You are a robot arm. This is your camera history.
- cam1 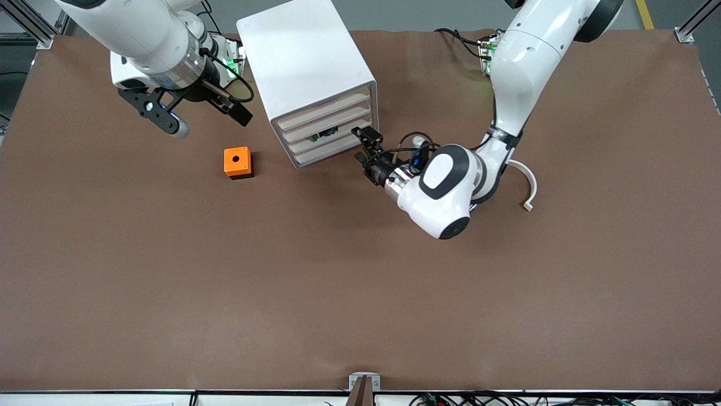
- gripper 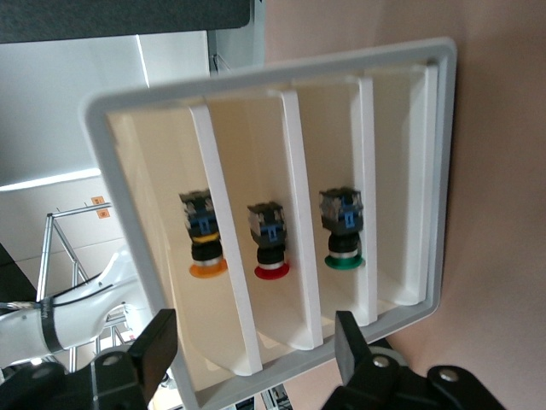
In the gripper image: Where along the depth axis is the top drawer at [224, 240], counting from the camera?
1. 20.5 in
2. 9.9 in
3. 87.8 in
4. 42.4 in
2.
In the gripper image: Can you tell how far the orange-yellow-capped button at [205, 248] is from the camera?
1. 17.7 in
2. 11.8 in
2.
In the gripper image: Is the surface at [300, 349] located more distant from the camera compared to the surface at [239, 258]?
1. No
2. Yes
2.
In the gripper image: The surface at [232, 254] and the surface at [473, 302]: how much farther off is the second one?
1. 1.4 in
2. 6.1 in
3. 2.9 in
3.
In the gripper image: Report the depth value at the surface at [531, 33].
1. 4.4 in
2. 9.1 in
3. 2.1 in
2.
